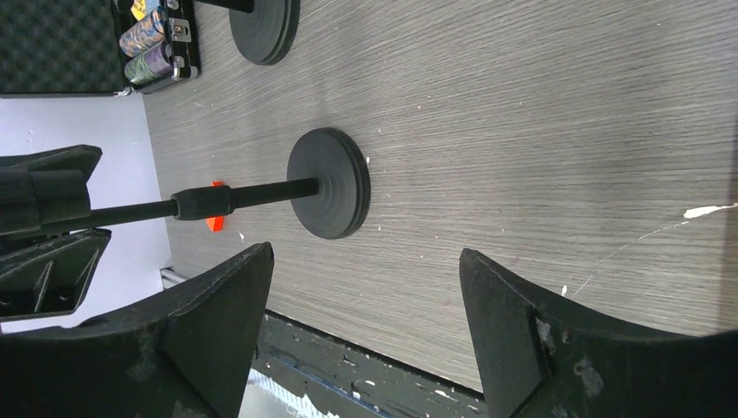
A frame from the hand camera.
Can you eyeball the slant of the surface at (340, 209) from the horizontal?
~7°.
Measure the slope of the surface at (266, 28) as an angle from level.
~4°.
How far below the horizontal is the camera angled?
~45°.
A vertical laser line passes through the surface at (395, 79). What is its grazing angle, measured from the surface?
~90°.
